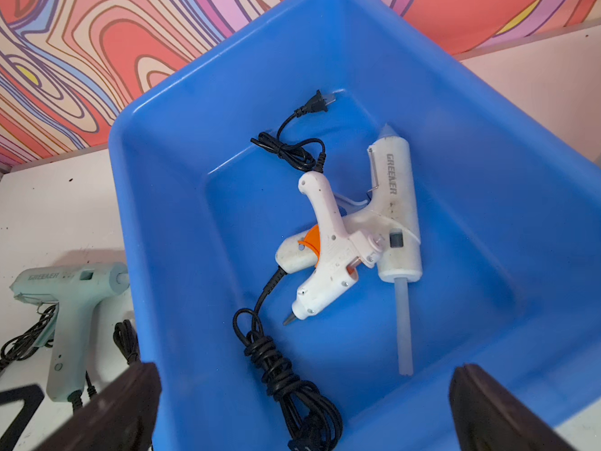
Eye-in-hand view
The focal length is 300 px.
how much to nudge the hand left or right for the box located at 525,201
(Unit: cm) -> right by 15.6 cm
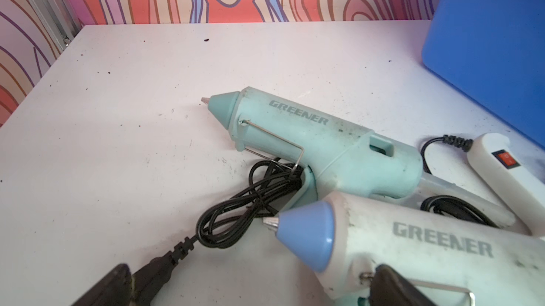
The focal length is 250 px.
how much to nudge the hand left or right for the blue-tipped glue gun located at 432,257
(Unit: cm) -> right by 7.5 cm
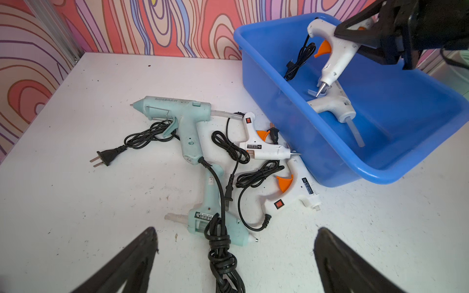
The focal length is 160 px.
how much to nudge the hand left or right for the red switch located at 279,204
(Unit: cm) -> right by 7.4 cm
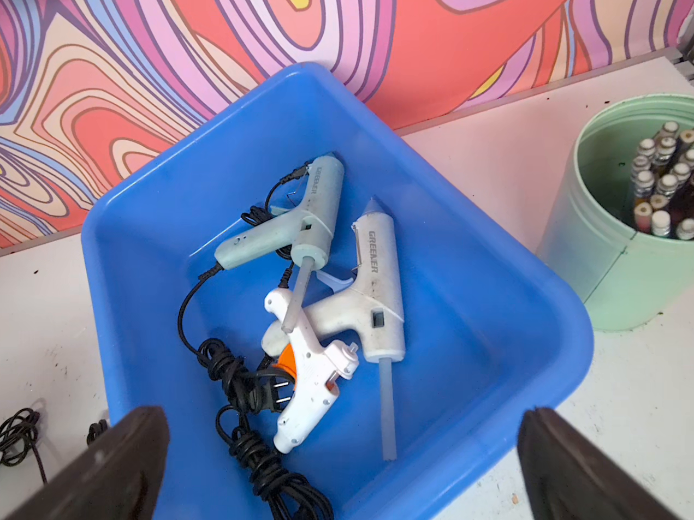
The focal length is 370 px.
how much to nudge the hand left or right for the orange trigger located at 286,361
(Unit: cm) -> left by 6.2 cm
